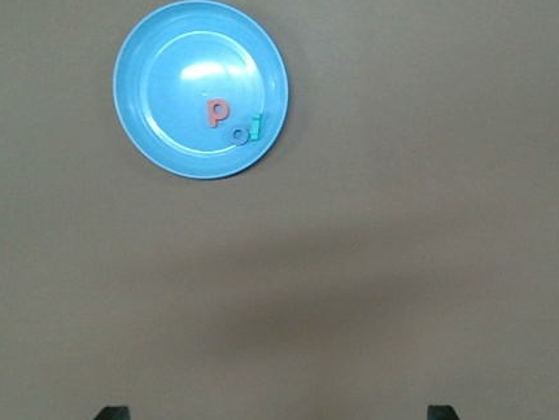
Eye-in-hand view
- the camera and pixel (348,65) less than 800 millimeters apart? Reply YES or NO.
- YES.
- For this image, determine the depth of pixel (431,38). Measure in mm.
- That's 586 millimeters.
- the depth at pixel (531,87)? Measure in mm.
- About 590 millimeters from the camera.
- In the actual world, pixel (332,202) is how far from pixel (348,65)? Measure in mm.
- 165 millimeters
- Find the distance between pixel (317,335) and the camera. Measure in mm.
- It's 653 millimeters away.
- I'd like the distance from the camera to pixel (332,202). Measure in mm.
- 623 millimeters from the camera.
